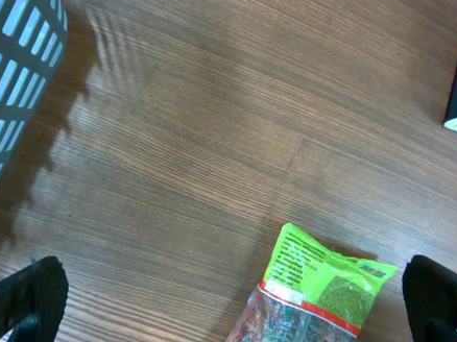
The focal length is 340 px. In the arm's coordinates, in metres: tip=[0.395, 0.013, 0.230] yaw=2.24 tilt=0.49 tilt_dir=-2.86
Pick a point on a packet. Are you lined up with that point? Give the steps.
Packet: pixel (311, 299)
Spot straight below the gripper: (187, 188)
Gap right in the picture ≈ 0.122 m
Gap up in the picture ≈ -0.112 m
Picture right, in the arm's axes = (cos(yaw), sin(yaw)) = (cos(2.24), sin(2.24)) = (-0.620, 0.784)
Picture up, in the arm's axes = (-sin(yaw), cos(yaw)) = (-0.784, -0.620)
Move = gap right * picture right + gap up * picture up = 0.122 * (-0.620, 0.784) + (-0.112) * (-0.784, -0.620) = (0.012, 0.165) m
New position = tip + move = (0.395, 0.013) + (0.012, 0.165) = (0.407, 0.178) m
Length of the move = sqrt(0.012^2 + 0.165^2) = 0.165 m
Lined up (within 0.02 m)? 0.165 >= 0.02, so no
